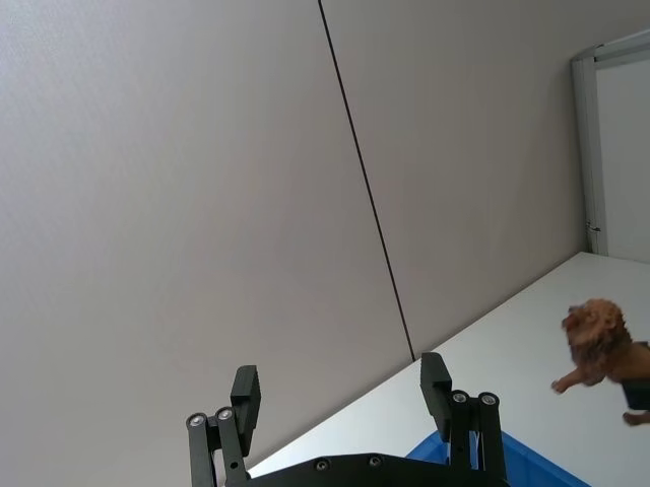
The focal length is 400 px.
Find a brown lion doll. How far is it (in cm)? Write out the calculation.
Pixel: (603, 349)
Edges: (589, 300), (602, 379)
Size in pixels = sqrt((602 - 589)**2 + (379 - 300)**2) = 80 px
Physical size ~ 5.0 cm
Depth = focal length * physical size / size in pixels = 400 * 5.0 / 80 = 25.0 cm
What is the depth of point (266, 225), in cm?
46.6
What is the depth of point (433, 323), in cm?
61.2
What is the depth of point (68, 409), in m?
0.390
